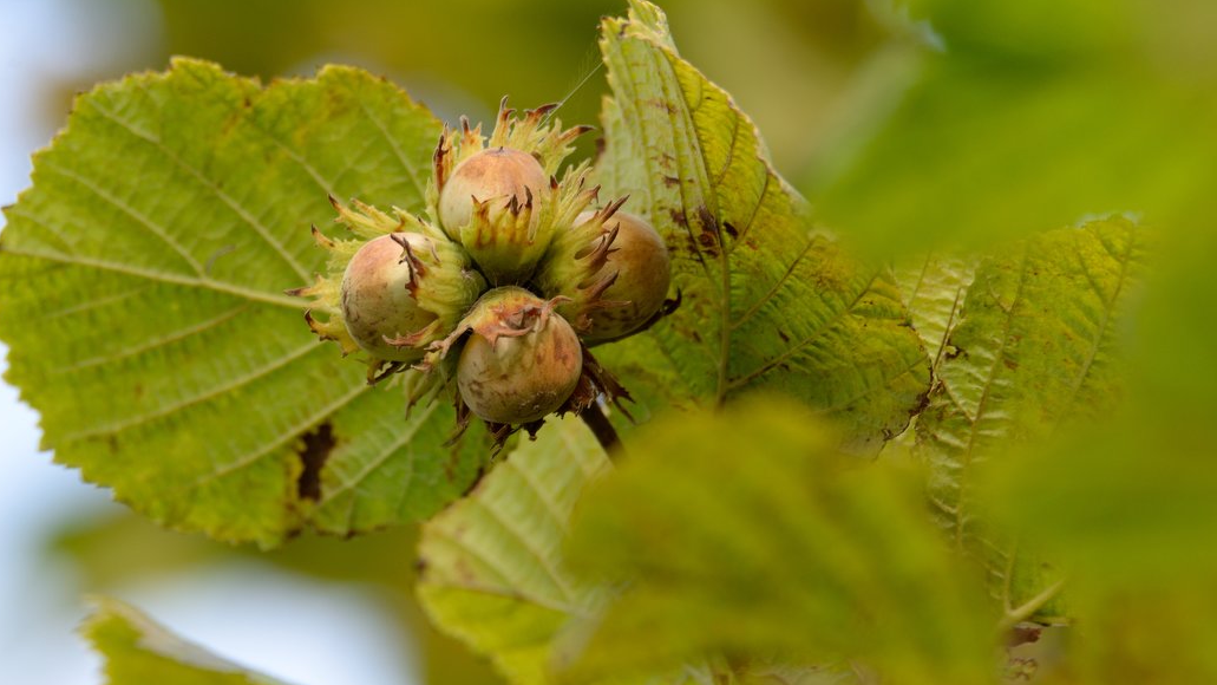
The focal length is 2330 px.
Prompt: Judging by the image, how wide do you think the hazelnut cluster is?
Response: 4.6 cm

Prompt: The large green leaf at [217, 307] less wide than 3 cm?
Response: no

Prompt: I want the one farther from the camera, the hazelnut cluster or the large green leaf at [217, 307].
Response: the large green leaf

